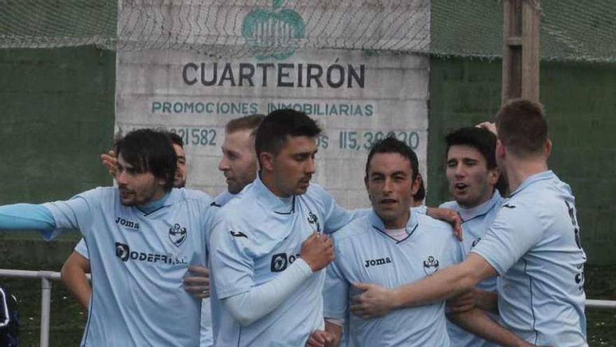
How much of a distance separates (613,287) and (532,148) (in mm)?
14472

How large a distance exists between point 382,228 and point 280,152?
68cm

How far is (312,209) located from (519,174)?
82cm

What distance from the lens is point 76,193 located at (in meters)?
26.4

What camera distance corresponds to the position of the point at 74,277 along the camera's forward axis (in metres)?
12.4

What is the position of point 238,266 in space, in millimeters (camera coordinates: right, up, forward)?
(-251, -336, 9528)

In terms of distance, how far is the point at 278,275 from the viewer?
379 inches

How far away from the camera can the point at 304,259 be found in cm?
966

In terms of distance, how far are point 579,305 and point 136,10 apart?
10847 mm

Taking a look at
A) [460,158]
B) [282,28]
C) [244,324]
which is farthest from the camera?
[282,28]

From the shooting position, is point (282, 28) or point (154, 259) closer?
point (154, 259)

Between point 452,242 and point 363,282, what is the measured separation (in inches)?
21.8

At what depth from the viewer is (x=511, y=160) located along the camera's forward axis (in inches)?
399

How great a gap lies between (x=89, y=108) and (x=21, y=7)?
3650mm

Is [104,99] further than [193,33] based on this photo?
Yes

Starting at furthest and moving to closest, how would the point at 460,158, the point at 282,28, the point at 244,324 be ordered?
the point at 282,28 > the point at 460,158 > the point at 244,324

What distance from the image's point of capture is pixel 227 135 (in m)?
12.2

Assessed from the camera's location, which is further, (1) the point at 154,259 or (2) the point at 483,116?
(2) the point at 483,116

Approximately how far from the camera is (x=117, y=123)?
20.7m

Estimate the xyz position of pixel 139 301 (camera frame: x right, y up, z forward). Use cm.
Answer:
(-67, -50, 1044)

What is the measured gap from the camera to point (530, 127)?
9.94 meters

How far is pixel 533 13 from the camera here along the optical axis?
1548cm

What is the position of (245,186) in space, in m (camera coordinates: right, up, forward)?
(-0.28, -0.06, 11.92)
